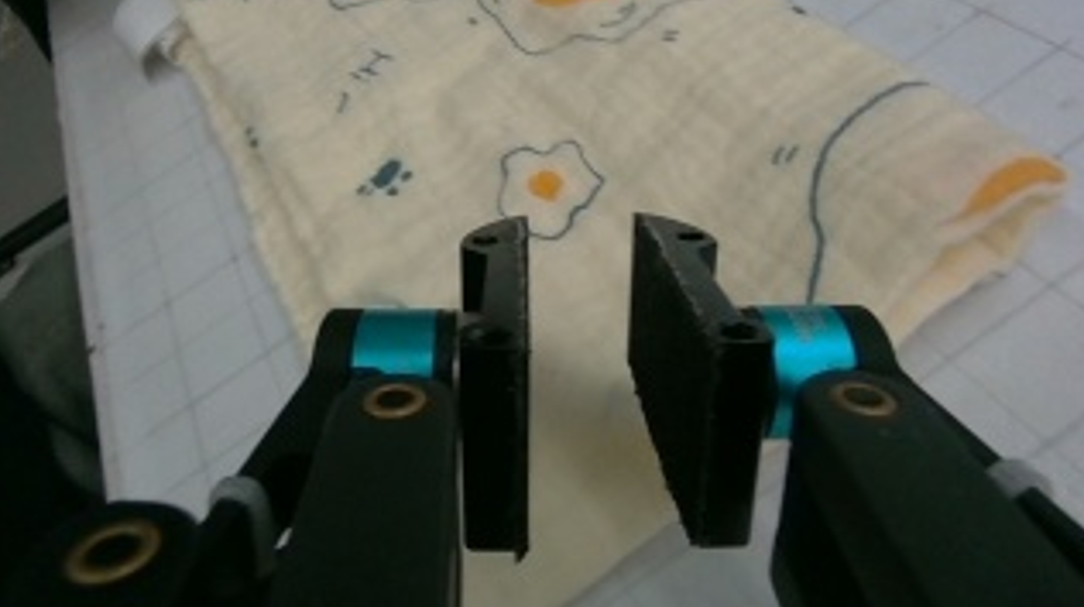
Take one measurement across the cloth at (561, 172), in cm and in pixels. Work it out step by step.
Physical size ≈ 14.9 cm
Endpoints: (293, 313), (834, 31)
Size in the image = sqrt((834 - 293)^2 + (313 - 31)^2) = 610 px
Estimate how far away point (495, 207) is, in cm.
18.9
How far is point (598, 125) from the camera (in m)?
0.192
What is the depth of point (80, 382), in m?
0.328
